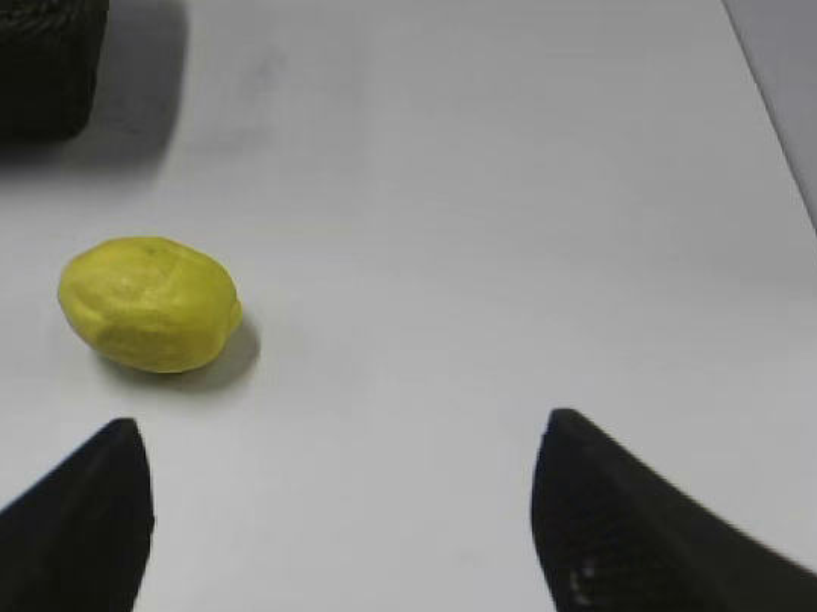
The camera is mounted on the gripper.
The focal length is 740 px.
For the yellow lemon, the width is 8.6 centimeters.
